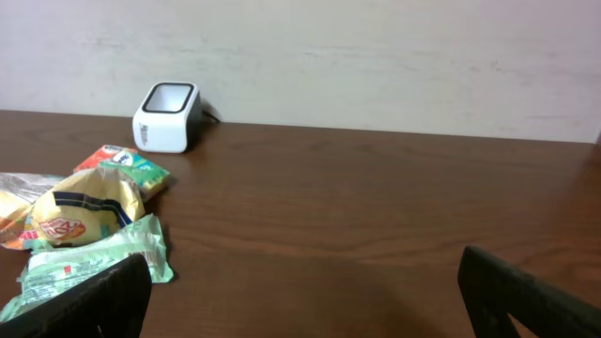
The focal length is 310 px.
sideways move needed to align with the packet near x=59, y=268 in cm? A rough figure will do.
20 centimetres left
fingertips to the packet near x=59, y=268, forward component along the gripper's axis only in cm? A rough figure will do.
Roughly 12 centimetres
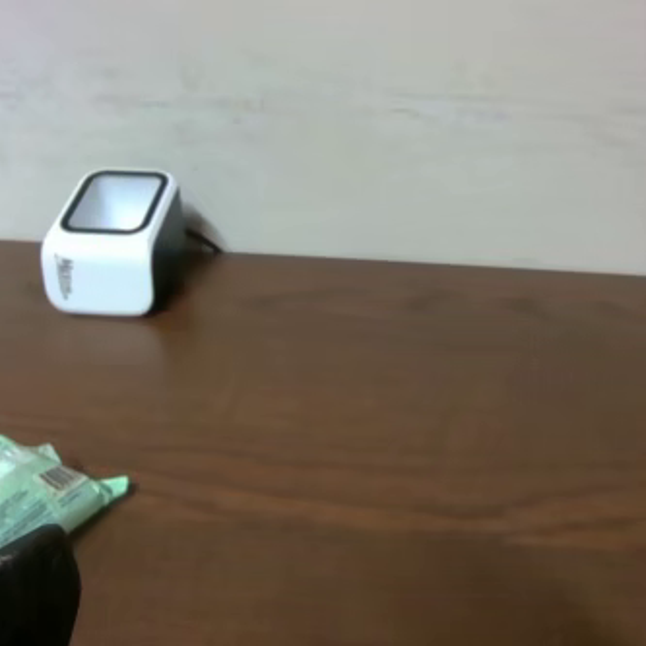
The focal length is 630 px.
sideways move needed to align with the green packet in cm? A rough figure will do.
17 centimetres left
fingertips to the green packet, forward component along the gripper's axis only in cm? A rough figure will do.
Roughly 17 centimetres
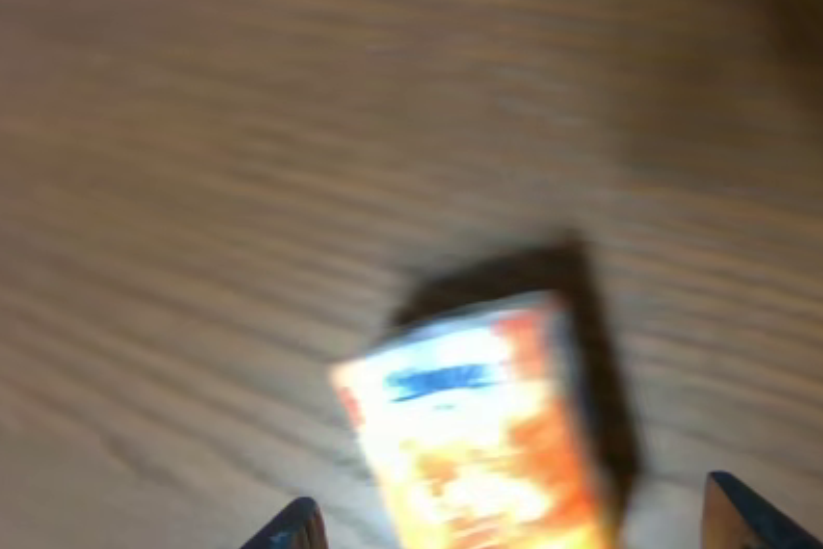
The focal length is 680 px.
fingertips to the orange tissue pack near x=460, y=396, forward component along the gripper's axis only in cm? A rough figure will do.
Roughly 6 centimetres
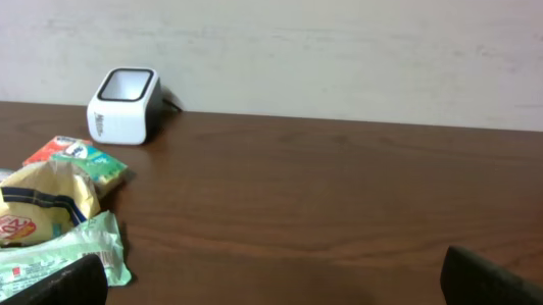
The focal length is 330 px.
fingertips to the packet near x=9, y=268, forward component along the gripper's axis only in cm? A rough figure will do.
Roughly 13 centimetres
